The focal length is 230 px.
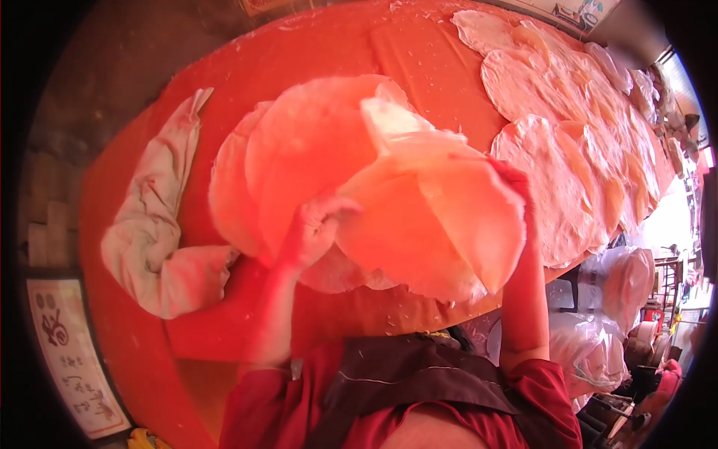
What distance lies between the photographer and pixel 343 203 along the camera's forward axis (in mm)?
265

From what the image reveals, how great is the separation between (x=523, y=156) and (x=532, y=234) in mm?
303

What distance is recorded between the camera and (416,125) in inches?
15.74

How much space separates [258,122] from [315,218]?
13.56 inches

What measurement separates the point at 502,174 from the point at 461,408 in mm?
261

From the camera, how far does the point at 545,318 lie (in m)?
0.235

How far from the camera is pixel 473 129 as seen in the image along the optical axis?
1.423 feet

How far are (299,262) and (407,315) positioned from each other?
0.764ft

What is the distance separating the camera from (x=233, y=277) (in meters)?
0.376

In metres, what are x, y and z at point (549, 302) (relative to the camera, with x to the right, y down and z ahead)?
(1.153, 0.490, 1.057)

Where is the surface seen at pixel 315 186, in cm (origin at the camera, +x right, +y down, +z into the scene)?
(-9.7, -7.1, 41.1)

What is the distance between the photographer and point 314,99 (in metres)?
0.445

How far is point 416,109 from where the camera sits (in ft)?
1.451

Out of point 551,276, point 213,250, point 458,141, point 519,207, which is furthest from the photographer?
point 551,276

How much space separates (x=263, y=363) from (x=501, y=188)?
1.214ft

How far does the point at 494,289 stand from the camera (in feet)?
0.793

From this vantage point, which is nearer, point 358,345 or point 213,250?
point 358,345

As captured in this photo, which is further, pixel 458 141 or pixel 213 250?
pixel 213 250

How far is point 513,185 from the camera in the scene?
9.45 inches

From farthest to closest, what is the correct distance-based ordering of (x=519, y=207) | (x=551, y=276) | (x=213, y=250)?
(x=551, y=276), (x=213, y=250), (x=519, y=207)

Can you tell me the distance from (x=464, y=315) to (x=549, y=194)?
0.335 meters

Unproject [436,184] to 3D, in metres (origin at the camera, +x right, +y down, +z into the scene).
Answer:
(0.088, -0.052, 0.283)

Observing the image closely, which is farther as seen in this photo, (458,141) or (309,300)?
(309,300)
